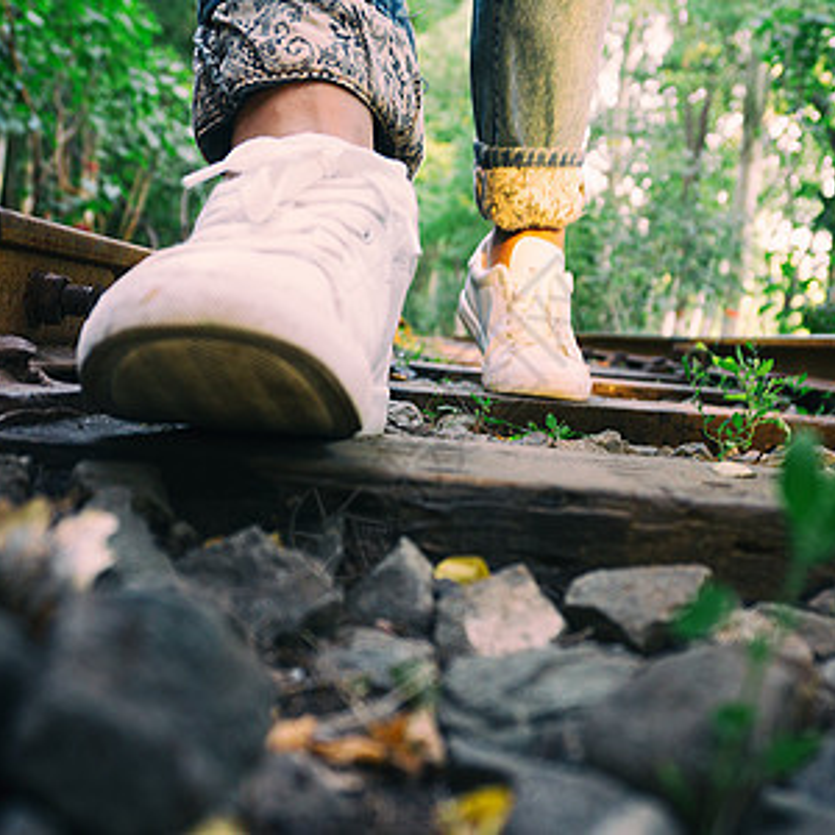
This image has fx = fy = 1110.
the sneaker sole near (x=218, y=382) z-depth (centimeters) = 41.6
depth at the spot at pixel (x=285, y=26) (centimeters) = 54.9
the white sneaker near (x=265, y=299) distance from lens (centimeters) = 39.8
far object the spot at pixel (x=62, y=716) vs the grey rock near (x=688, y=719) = grey rock near (x=688, y=719)
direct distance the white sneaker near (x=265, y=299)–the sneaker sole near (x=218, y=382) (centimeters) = 4.0
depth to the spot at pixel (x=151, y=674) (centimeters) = 26.4
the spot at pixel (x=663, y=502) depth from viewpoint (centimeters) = 41.7
